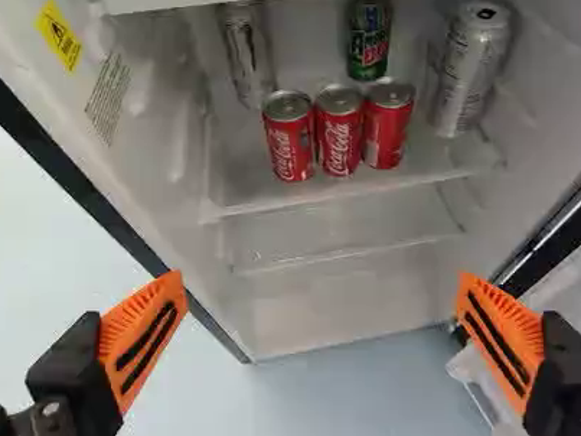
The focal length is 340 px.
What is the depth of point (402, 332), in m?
0.710
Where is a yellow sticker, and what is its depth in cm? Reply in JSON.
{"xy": [58, 36], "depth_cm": 19.6}
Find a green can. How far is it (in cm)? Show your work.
Pixel: (369, 33)
Edges: (346, 36), (389, 36)
Apparent span = 389 - 346 = 43 px
True span ≈ 6.3 cm
Distance from the camera = focal length * true span / apparent span = 340 * 6.3 / 43 = 49.8 cm
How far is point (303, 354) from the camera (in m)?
0.685
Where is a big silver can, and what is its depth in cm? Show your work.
Pixel: (473, 65)
Edges: (439, 56), (495, 79)
Apparent span = sqrt((495 - 439)^2 + (79 - 56)^2) = 61 px
True span ≈ 7.1 cm
Distance from the camera = focal length * true span / apparent span = 340 * 7.1 / 61 = 39.6 cm
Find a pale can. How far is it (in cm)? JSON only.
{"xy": [247, 54], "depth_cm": 45.5}
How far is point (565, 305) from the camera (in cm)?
33.9
